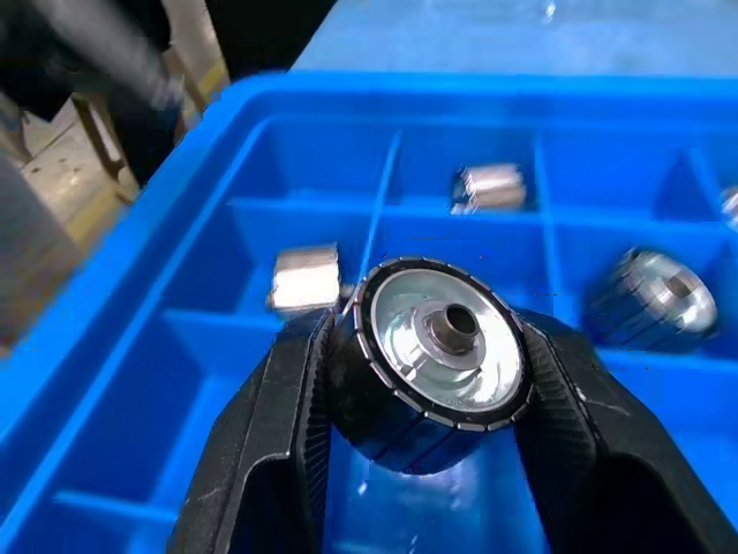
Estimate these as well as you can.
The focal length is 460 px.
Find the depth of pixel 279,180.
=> The z-distance from the camera to pixel 279,180 is 18.9 cm.
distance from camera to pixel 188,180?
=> From the viewpoint of this photo, pixel 188,180 is 14.5 cm away.
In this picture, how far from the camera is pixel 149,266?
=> Relative to the camera, pixel 149,266 sits at a depth of 12.7 cm.
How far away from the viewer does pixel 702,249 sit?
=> Pixel 702,249 is at a depth of 13.7 cm.
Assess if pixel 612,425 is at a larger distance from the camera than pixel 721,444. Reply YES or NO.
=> NO
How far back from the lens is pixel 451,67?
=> Measured from the camera, pixel 451,67 is 31.9 cm away.
